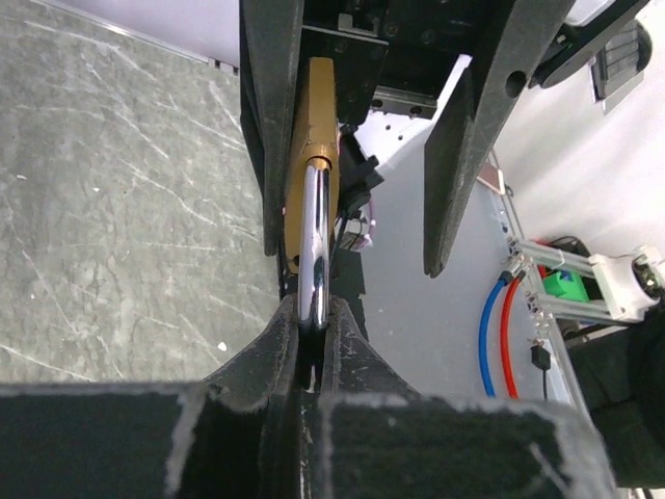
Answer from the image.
**Question:** How far does the chrome shackle at (313, 244) lie from the point of view of this shot (meters)?
**Answer:** 0.12m

**Question:** Where along the depth axis is the point at (362, 293), counting from the camera (meters)?
**Answer:** 0.62m

**Question:** which one closer to camera, the point at (419, 110) or the point at (104, 27)?
**Answer:** The point at (419, 110)

